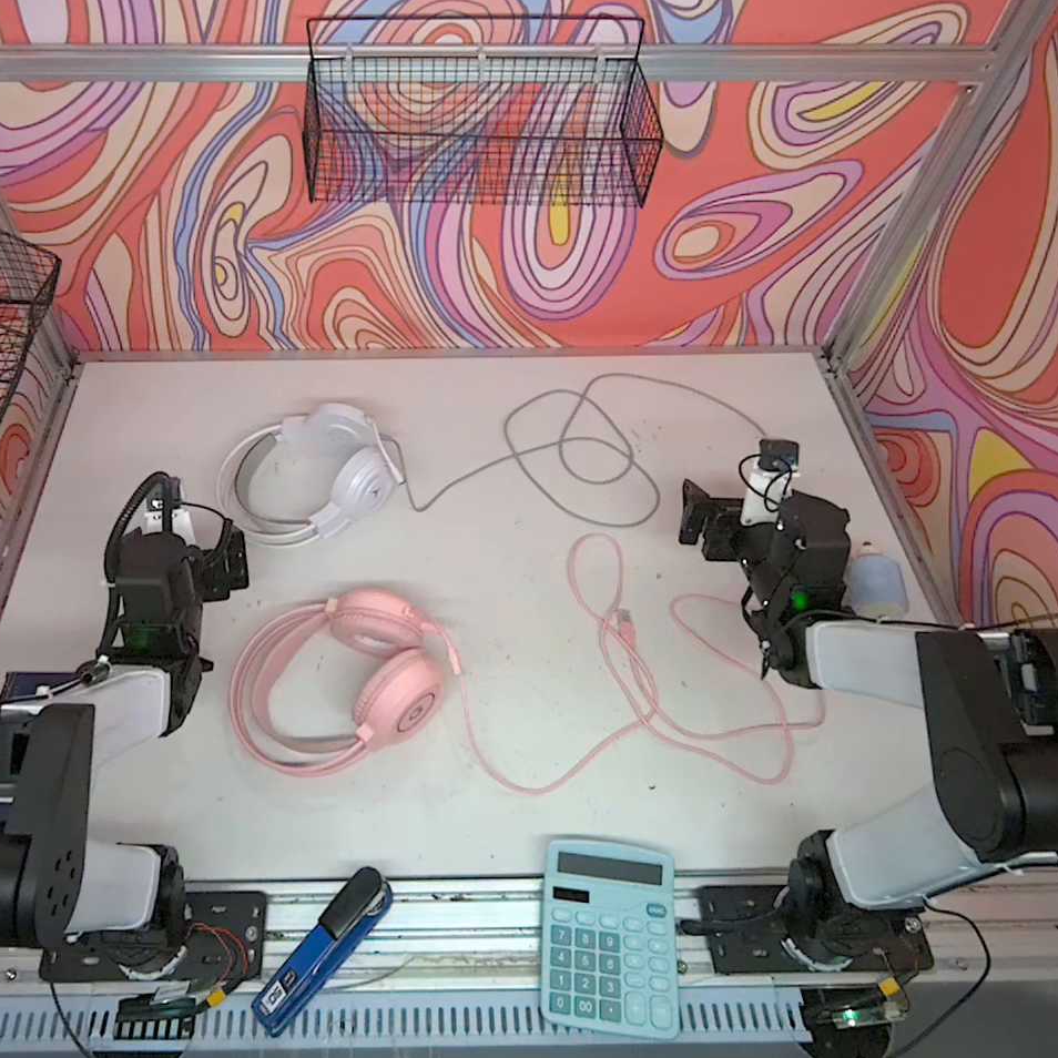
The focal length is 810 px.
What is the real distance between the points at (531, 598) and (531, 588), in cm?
1.2
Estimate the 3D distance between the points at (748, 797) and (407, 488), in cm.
49.6
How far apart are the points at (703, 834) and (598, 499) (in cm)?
41.0
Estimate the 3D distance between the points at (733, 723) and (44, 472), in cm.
91.8
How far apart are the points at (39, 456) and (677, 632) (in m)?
0.901
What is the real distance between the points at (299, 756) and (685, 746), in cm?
40.7
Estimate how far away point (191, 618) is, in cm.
76.0
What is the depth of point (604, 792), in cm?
83.5
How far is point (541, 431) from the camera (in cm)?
115.4
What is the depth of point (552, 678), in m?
0.914
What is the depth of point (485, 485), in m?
1.094
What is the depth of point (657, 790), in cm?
83.8
